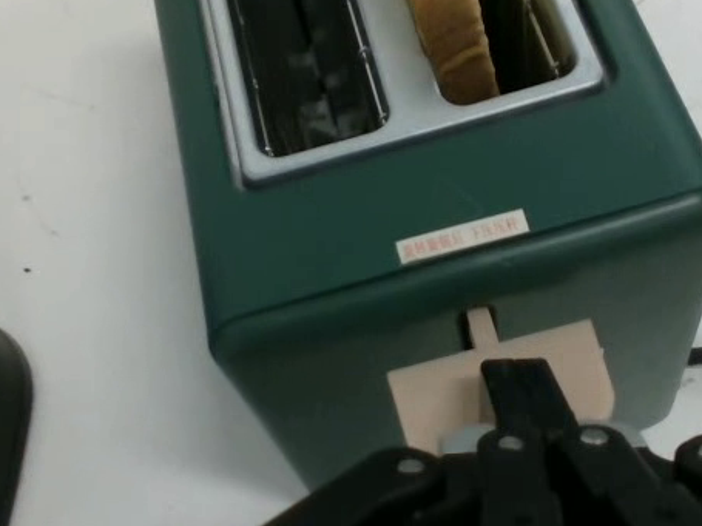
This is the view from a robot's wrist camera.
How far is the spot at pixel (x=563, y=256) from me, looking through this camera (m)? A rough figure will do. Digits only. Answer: 0.22
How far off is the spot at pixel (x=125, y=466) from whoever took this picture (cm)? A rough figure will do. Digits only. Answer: 38
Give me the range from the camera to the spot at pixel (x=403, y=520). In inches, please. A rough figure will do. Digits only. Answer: 5
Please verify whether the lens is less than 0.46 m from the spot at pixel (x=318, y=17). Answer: Yes.
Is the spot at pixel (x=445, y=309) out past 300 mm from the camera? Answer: No.
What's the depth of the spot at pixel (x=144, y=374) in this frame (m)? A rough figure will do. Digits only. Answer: 0.40
